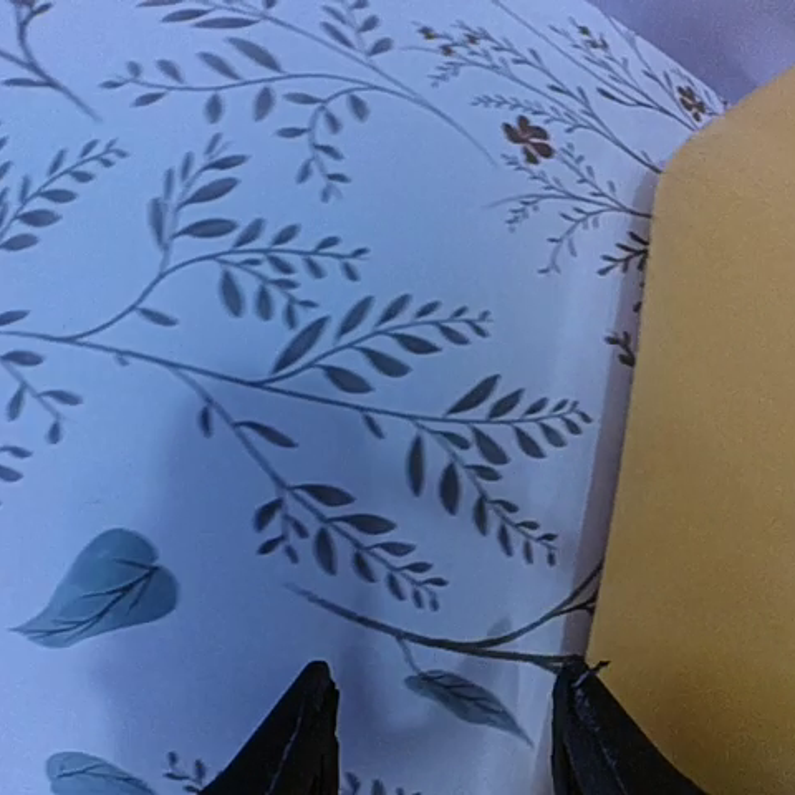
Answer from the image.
My fingers reach the fabric at (777, 630) once I move 2in right, 1in up and 0in back.
